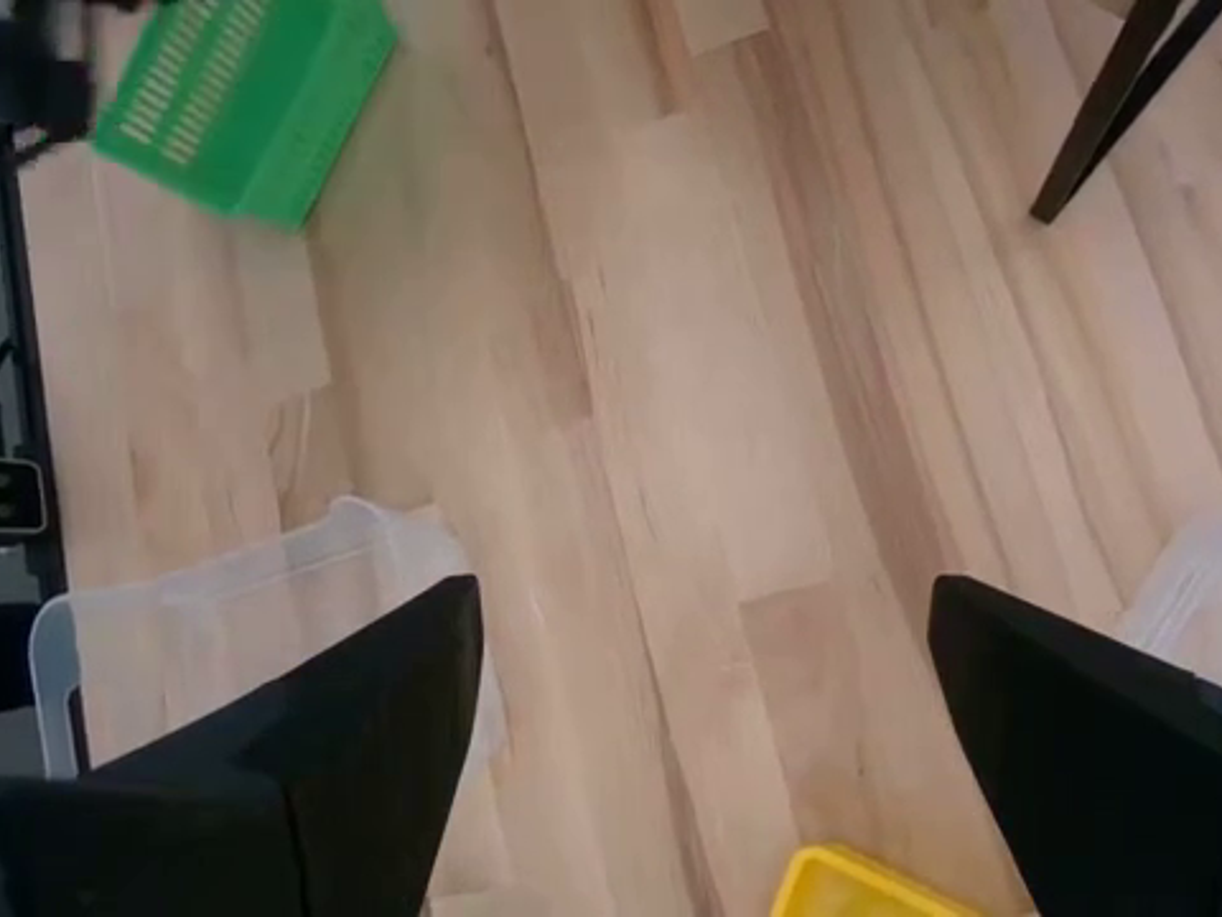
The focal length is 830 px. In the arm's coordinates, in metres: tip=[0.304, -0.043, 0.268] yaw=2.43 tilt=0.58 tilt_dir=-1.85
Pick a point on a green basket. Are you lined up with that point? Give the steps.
Green basket: pixel (253, 72)
Going straight down, the gripper lands at: (824, 601)
Error right in the picture ≈ -0.272 m
Error up in the picture ≈ 0.266 m
Picture right, in the arm's axes = (cos(yaw), sin(yaw)) = (cos(2.43), sin(2.43)) = (-0.757, 0.653)
Picture up, in the arm's axes = (-sin(yaw), cos(yaw)) = (-0.653, -0.757)
Move = error right · picture right + error up · picture up = -0.272 · (-0.757, 0.653) + 0.266 · (-0.653, -0.757) = (0.032, -0.379) m
Goal = tip + move = (0.304, -0.043) + (0.032, -0.379) = (0.336, -0.422) m
Distance to move = √(0.032² + (-0.379)²) = 0.380 m
Lined up (within 0.02 m)? 0.380 ≥ 0.02, so no
